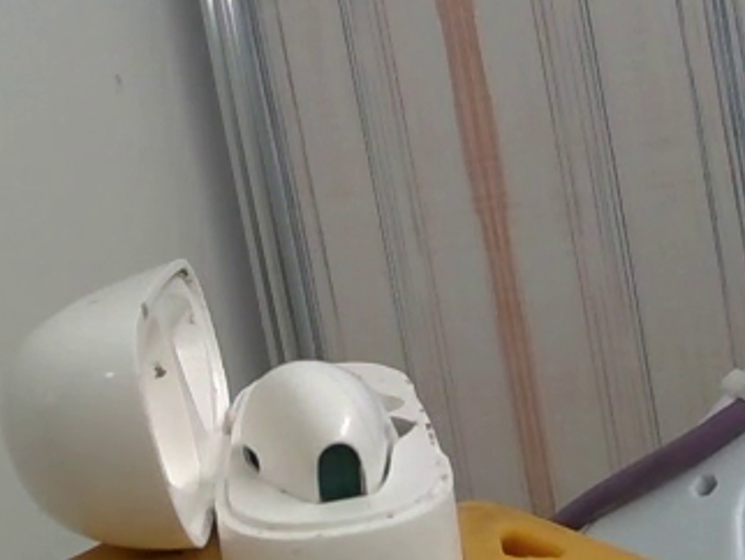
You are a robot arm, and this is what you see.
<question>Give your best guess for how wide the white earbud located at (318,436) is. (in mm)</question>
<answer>The width of the white earbud located at (318,436) is 14 millimeters.</answer>
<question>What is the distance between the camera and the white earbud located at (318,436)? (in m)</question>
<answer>The white earbud located at (318,436) lies at roughly 0.072 meters from the camera.</answer>
